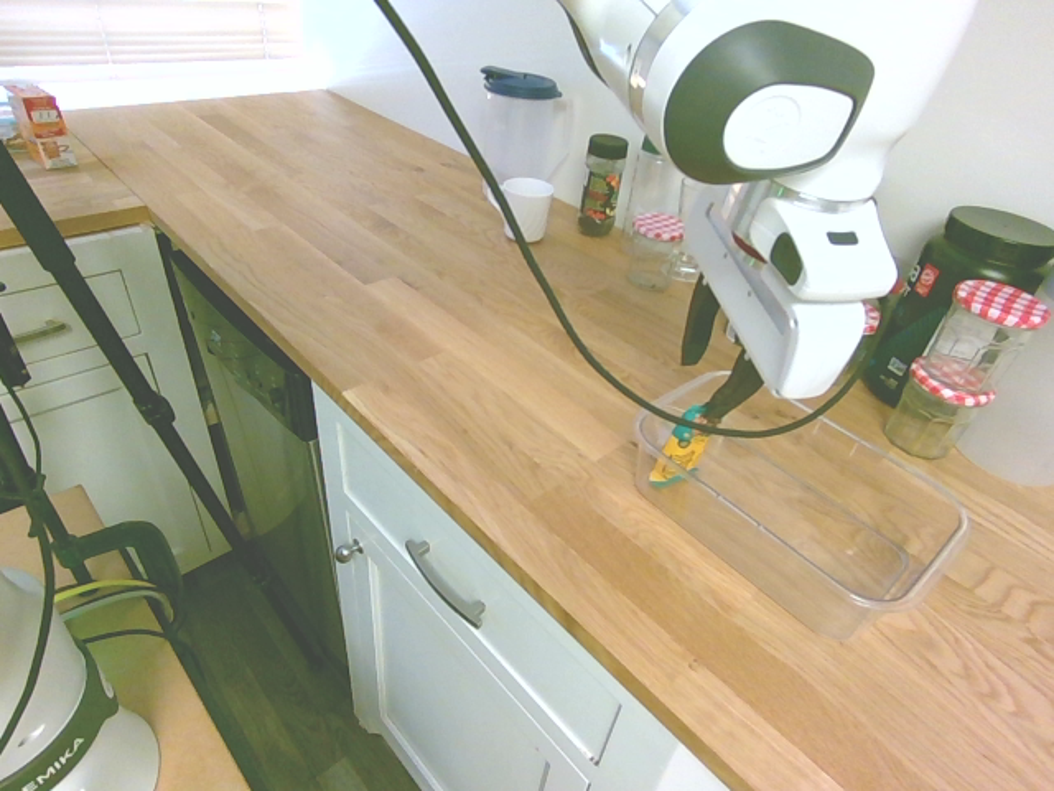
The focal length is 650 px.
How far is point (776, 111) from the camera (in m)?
0.319
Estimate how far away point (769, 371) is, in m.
0.451
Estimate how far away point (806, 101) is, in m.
0.318
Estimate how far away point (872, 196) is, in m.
0.400
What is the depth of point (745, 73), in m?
0.305
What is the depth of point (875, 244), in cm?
39.8
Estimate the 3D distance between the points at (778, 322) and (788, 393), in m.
0.048
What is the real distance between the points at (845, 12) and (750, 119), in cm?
6.5
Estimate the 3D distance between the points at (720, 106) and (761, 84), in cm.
2.0
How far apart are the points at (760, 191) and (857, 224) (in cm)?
6.2
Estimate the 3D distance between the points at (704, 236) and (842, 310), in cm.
15.6
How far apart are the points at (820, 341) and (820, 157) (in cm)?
11.4
